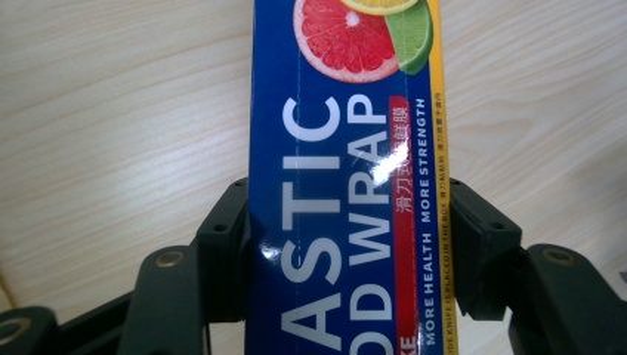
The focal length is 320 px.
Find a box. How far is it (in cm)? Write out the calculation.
Pixel: (351, 292)
Opposite edges: (250, 177), (447, 177)
Apparent size = 447 - 250 = 197 px
True size ≈ 5.4 cm
Depth = focal length * true size / apparent size = 320 * 5.4 / 197 = 8.8 cm
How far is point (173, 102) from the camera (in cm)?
19.0
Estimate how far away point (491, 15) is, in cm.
24.4
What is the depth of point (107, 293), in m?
0.179
